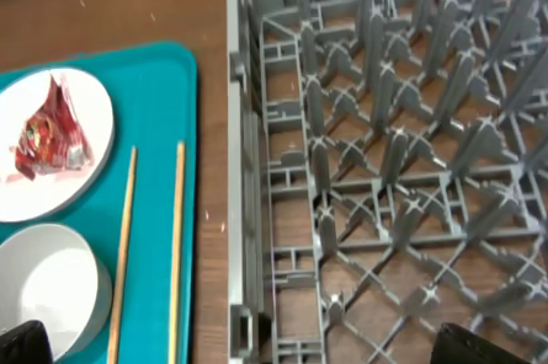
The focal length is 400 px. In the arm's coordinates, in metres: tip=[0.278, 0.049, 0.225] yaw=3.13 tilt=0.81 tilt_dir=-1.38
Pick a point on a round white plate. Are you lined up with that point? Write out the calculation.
Round white plate: at (9, 198)
Going straight down, the gripper lands at: (302, 348)
Gap right in the picture ≈ -0.300 m
Gap up in the picture ≈ 0.147 m
Picture right, in the arm's axes = (cos(yaw), sin(yaw)) = (cos(3.13), sin(3.13)) = (-1.000, 0.012)
Picture up, in the arm's axes = (-sin(yaw), cos(yaw)) = (-0.012, -1.000)
Move = gap right × picture right + gap up × picture up = -0.300 × (-1.000, 0.012) + 0.147 × (-0.012, -1.000) = (0.298, -0.151) m
New position = tip + move = (0.278, 0.049) + (0.298, -0.151) = (0.576, -0.102) m
Length of the move = √(0.298² + (-0.151)²) = 0.334 m
Lined up (within 0.02 m)? 0.334 ≥ 0.02, so no
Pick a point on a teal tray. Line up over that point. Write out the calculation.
Teal tray: at (145, 74)
Going straight down, the gripper lands at: (302, 348)
Gap right in the picture ≈ -0.162 m
Gap up in the picture ≈ 0.290 m
Picture right, in the arm's axes = (cos(yaw), sin(yaw)) = (cos(3.13), sin(3.13)) = (-1.000, 0.012)
Picture up, in the arm's axes = (-sin(yaw), cos(yaw)) = (-0.012, -1.000)
Move = gap right × picture right + gap up × picture up = -0.162 × (-1.000, 0.012) + 0.290 × (-0.012, -1.000) = (0.159, -0.292) m
New position = tip + move = (0.278, 0.049) + (0.159, -0.292) = (0.437, -0.243) m
Length of the move = √(0.159² + (-0.292)²) = 0.332 m
Already lined up (within 0.02 m)? 0.332 ≥ 0.02, so no
